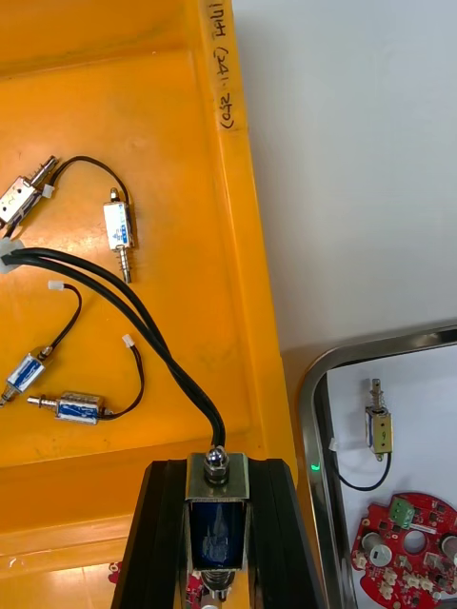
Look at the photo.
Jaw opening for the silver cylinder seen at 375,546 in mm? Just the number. 14
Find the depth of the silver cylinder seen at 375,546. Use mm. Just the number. 266
